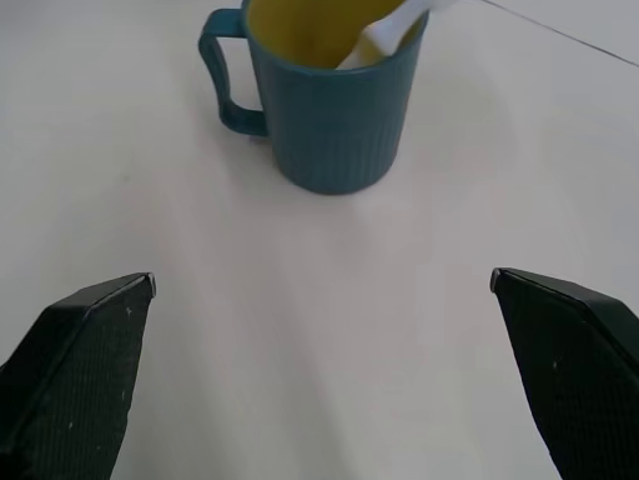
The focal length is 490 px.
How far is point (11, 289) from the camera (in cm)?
25.1
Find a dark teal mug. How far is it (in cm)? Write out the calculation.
Location: (332, 123)
Opposite edges: (200, 41), (410, 87)
Size in the image = sqrt((410 - 200)^2 + (87 - 41)^2) = 215 px
Physical size: about 9.6 cm
Distance from the camera = focal length * physical size / size in the image = 490 * 9.6 / 215 = 21.9 cm
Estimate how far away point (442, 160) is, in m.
0.271
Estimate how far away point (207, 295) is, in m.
0.241
